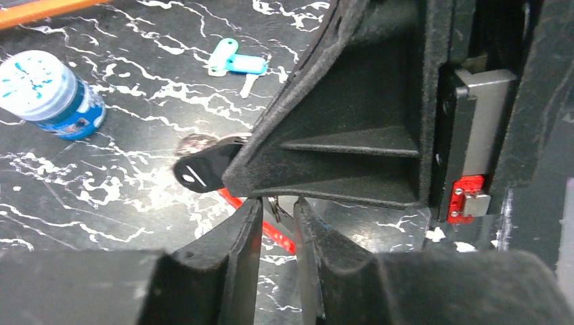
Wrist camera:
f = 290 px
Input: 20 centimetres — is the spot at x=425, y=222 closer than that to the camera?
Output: No.
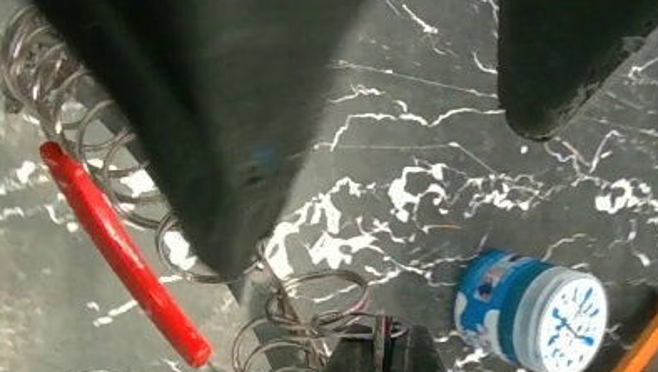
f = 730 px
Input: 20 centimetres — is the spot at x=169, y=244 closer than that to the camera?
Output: No.
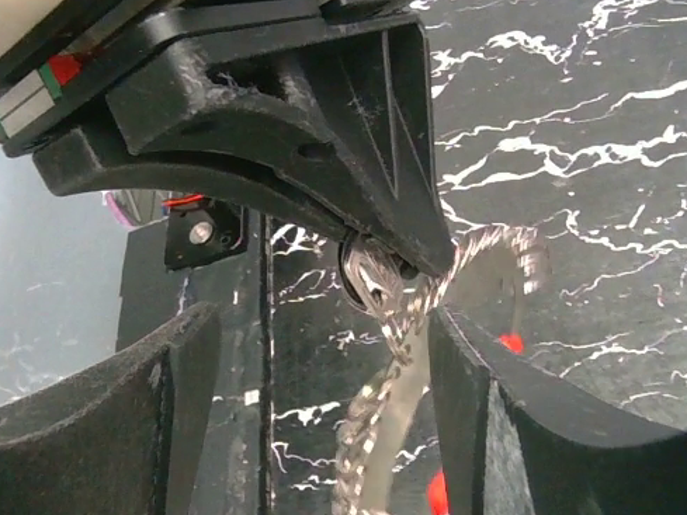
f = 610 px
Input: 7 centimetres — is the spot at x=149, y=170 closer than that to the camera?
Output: No.
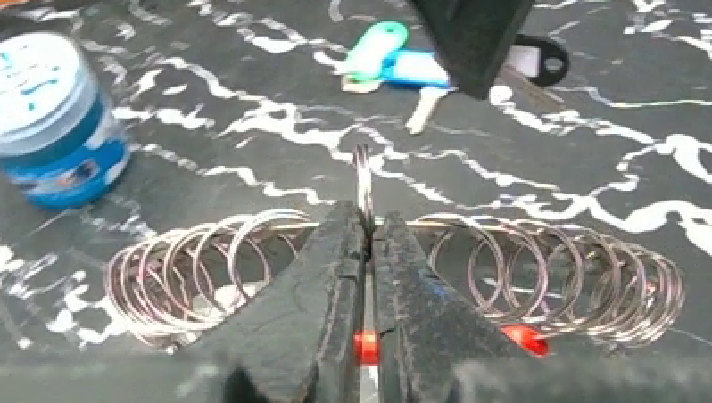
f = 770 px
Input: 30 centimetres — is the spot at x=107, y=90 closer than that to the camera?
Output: No.
